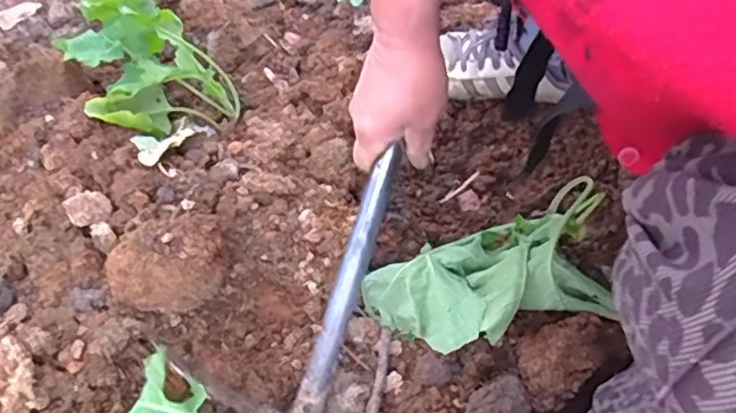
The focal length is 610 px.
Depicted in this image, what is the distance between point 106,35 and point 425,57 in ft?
1.15

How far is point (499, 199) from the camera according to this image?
2.219 feet

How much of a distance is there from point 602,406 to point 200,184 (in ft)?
1.16

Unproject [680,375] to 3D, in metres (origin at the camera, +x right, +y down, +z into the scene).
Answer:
(0.090, 0.049, 0.177)

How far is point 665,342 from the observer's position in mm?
189

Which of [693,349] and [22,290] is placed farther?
[22,290]

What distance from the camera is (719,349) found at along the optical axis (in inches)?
6.34

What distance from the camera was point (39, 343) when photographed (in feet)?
1.43

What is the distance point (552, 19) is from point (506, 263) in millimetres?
292

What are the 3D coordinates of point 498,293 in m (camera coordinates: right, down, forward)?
(0.102, 0.068, 0.482)

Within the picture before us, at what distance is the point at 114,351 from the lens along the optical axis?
44.7 cm

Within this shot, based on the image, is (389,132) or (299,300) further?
(299,300)

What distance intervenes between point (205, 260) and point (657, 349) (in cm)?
36.1

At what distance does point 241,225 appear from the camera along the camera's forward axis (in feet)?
1.72

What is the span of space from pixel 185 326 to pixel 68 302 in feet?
0.30

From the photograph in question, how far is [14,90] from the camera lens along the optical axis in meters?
0.57

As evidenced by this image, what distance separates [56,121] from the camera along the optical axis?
56.4 cm

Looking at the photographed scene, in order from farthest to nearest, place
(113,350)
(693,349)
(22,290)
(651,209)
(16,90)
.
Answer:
(16,90) > (22,290) > (113,350) > (651,209) > (693,349)

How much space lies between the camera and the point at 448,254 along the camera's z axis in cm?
51.3

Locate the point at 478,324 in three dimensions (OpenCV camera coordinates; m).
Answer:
(0.085, 0.091, 0.473)

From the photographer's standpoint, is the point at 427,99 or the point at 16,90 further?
the point at 16,90

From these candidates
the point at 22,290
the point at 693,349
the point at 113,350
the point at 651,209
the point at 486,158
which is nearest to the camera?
the point at 693,349

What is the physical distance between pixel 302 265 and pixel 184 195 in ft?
0.38
